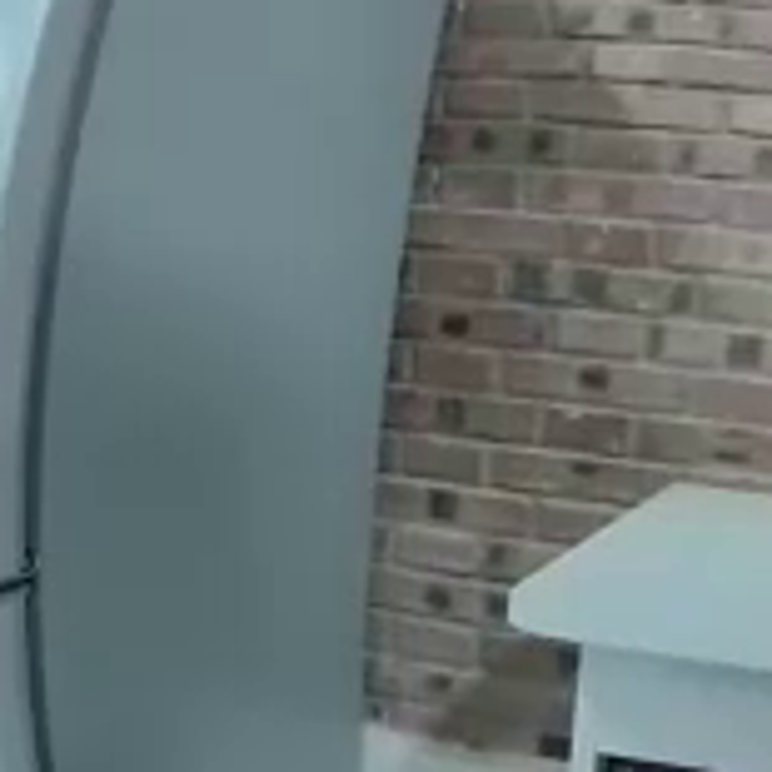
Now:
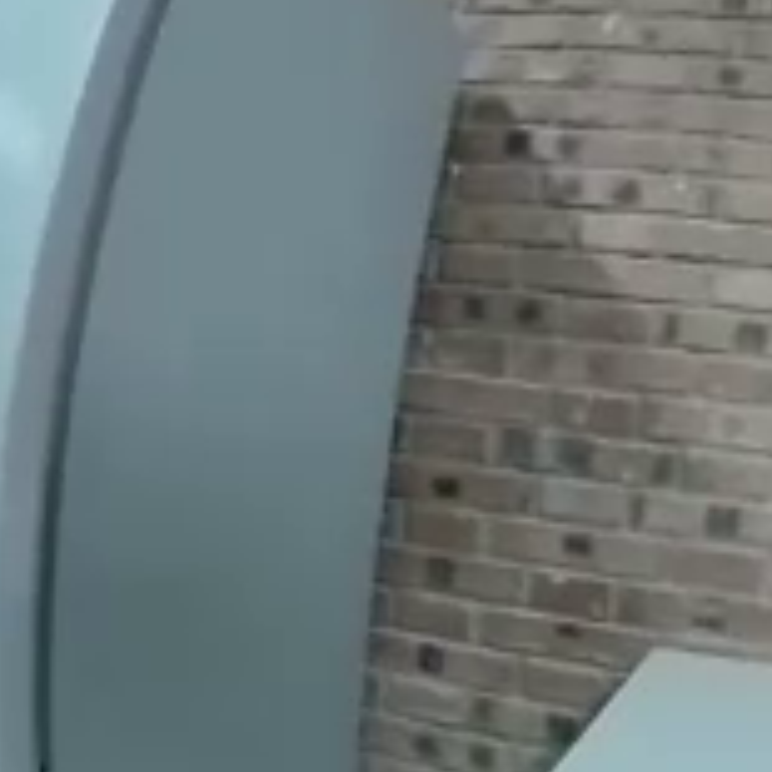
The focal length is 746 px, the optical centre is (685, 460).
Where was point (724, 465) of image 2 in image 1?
[744, 294]
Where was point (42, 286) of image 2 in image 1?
[57, 14]
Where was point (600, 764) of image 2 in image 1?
[639, 541]
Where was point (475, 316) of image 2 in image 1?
[484, 149]
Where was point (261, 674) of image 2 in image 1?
[267, 495]
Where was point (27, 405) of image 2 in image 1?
[33, 137]
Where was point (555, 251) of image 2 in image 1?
[567, 82]
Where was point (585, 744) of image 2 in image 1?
[620, 530]
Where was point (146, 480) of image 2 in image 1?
[152, 251]
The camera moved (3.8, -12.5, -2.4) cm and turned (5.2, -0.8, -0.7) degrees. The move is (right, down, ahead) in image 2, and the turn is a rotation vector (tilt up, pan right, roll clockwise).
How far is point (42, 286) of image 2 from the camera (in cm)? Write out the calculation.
Match in image 1: (57, 14)
Lens distortion: too large to triangulate
Estimated depth ≈ 37.0 cm
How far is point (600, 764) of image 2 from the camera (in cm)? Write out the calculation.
Match in image 1: (639, 541)
Lens distortion: too large to triangulate
Estimated depth ≈ 53.7 cm
